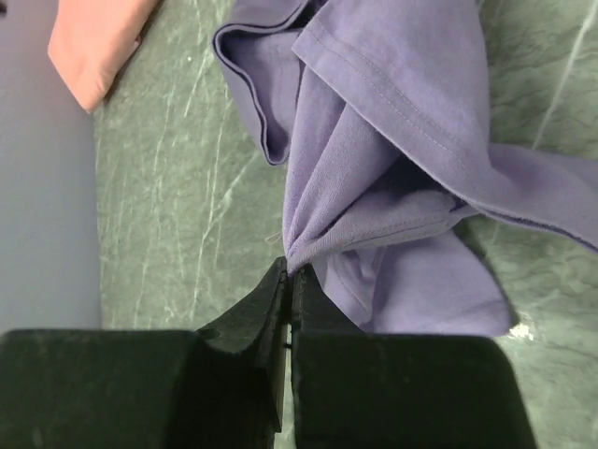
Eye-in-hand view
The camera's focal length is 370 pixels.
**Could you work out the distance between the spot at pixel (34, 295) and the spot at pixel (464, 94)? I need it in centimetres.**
Around 73.1 centimetres, point to point.

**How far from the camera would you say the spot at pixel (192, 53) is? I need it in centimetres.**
About 42.7 centimetres.

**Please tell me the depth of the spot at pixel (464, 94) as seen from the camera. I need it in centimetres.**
It's roughly 15.1 centimetres from the lens.

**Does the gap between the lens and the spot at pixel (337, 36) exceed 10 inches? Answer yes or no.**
no

